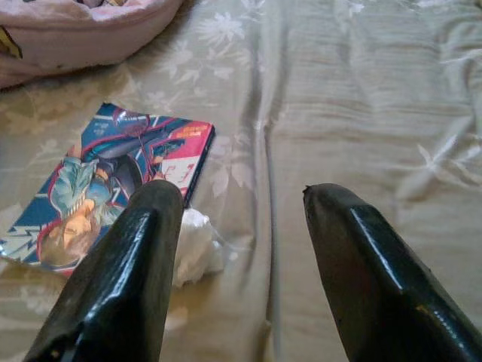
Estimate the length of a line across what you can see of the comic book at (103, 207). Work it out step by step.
Physical size ≈ 20.3 cm
Edges: (56, 270), (172, 117)
Size in pixels = √((172 - 56)² + (270 - 117)²) = 192 px
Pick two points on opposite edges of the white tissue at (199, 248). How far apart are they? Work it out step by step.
Physical size ≈ 5.7 cm
Edges: (197, 281), (203, 215)
Size in pixels = √((203 - 197)² + (281 - 215)²) = 66 px
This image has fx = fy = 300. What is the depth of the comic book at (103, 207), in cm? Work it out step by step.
Depth = focal length · physical size / size in pixels = 300 · 20.3 / 192 = 31.7 cm
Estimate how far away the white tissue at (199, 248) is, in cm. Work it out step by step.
Depth = focal length · physical size / size in pixels = 300 · 5.7 / 66 = 25.9 cm
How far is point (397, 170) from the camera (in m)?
0.338
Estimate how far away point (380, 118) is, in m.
0.385
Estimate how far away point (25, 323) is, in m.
0.250
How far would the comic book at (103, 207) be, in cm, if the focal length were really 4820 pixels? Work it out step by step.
Depth = focal length · physical size / size in pixels = 4820 · 20.3 / 192 = 509.6 cm
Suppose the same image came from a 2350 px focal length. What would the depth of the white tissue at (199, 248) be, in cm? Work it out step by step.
Depth = focal length · physical size / size in pixels = 2350 · 5.7 / 66 = 203.0 cm
